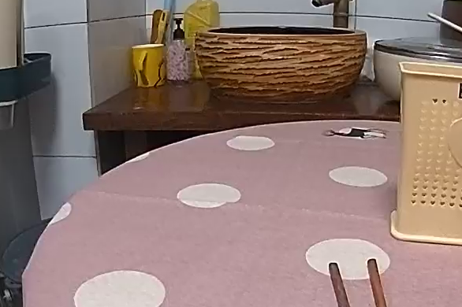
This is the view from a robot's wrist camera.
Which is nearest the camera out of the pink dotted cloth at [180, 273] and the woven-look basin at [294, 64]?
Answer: pink dotted cloth
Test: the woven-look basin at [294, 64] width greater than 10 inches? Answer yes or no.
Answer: no
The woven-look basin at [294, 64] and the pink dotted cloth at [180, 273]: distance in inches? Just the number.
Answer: 24.8
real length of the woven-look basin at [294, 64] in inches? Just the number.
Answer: 13.9
